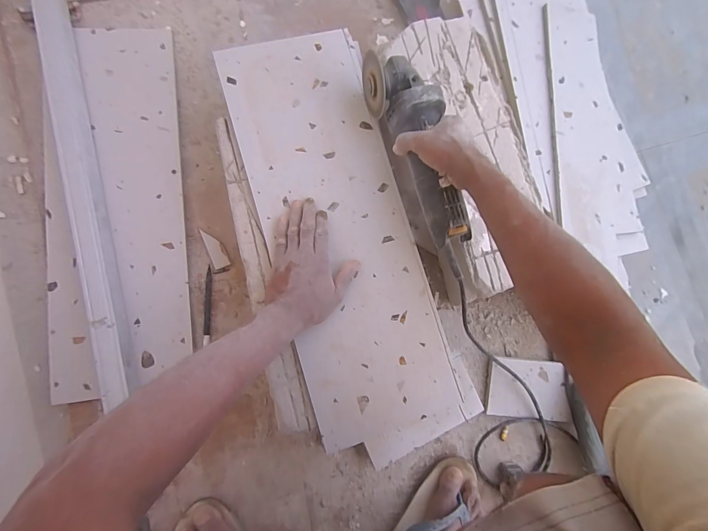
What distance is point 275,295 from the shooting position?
43.3cm

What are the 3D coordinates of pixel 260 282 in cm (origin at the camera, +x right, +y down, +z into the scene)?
(-13.0, 2.3, 47.2)

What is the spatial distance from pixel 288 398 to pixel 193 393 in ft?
0.668

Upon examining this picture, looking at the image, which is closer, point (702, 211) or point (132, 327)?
point (132, 327)

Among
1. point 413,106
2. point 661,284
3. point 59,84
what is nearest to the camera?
point 413,106

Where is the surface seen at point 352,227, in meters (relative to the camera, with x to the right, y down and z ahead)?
(-0.003, -0.054, 0.489)

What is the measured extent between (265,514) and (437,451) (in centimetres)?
29.3

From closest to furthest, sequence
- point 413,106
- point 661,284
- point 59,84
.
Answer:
point 413,106 < point 59,84 < point 661,284

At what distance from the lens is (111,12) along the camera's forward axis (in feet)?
1.830

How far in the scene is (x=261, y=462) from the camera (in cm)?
53.8

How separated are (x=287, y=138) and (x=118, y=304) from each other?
0.355 m

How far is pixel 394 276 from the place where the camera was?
48.8 centimetres

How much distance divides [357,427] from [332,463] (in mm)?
143

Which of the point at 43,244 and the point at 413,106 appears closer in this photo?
the point at 413,106

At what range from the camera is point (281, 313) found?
411 millimetres

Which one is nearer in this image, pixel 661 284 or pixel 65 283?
pixel 65 283

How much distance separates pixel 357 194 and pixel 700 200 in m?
0.761

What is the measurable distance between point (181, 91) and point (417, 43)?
399 millimetres

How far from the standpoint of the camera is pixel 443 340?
48.7cm

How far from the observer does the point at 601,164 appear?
0.602 m

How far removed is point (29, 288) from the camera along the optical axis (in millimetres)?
519

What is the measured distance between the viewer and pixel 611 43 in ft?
2.441

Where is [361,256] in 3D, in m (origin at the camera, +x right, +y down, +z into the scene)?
(0.011, -0.012, 0.484)
